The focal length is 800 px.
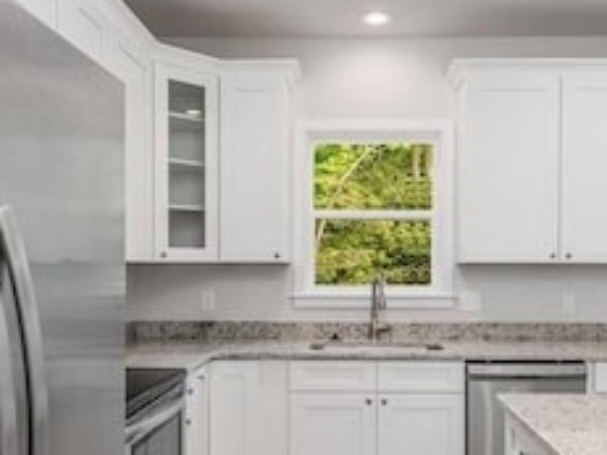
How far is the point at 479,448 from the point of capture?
153 inches

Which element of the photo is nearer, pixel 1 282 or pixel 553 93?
pixel 1 282

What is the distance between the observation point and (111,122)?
1.55 meters

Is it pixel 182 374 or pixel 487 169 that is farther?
pixel 487 169

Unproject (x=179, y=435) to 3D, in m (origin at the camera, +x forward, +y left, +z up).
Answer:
(3.26, 0.50, -0.86)

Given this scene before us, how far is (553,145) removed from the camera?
14.0 ft

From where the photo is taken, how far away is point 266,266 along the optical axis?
15.4 feet

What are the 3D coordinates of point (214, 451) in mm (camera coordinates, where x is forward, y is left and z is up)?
(3959, 442, -1128)

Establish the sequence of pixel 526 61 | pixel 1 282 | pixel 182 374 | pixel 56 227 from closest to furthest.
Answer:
1. pixel 1 282
2. pixel 56 227
3. pixel 182 374
4. pixel 526 61

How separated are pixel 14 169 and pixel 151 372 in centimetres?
216

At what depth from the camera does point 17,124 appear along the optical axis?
113cm

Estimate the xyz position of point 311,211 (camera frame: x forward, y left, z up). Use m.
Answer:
(4.71, -0.06, 0.08)

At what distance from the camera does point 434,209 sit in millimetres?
4636

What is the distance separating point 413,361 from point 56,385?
2930mm

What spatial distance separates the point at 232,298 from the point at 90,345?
332cm

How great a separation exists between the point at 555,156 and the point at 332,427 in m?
1.87

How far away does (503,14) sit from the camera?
14.0 ft

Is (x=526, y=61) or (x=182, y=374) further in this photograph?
(x=526, y=61)

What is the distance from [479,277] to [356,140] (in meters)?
1.08

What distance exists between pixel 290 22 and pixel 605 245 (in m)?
2.12

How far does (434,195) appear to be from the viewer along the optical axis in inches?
183

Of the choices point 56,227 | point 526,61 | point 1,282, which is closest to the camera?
point 1,282

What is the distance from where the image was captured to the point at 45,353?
3.89 ft
